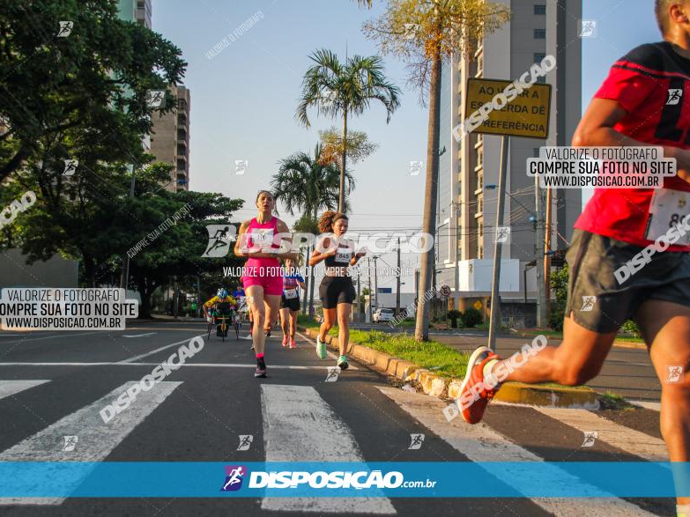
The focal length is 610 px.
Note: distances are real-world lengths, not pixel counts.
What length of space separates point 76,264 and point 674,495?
146 ft

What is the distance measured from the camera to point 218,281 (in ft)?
224

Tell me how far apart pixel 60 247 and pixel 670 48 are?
106 ft

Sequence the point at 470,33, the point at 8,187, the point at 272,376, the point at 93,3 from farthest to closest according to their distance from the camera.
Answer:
the point at 8,187
the point at 93,3
the point at 470,33
the point at 272,376

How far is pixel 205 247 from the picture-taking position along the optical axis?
42.0 m

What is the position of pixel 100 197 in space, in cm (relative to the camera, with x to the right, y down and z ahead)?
(-1207, -300, 3000)

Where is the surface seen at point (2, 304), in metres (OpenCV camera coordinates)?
(-16.35, 2.19, 28.80)

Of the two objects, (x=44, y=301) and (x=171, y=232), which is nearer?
(x=44, y=301)

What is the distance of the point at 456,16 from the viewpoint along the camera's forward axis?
10354mm

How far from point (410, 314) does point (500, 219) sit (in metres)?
47.7

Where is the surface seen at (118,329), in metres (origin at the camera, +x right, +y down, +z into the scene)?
(-7.36, 2.32, 19.74)

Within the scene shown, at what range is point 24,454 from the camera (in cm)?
319

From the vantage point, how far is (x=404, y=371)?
730 centimetres

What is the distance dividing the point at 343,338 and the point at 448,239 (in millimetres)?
55235

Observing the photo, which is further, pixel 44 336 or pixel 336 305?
pixel 44 336

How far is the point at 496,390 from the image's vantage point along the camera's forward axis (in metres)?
3.39

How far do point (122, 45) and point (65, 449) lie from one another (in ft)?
61.7

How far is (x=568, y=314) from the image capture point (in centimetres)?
264

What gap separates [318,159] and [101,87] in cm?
907

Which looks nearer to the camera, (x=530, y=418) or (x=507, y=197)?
(x=530, y=418)

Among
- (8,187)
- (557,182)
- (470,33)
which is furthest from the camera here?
(8,187)

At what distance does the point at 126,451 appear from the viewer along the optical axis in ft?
11.0

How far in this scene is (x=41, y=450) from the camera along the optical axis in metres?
3.27
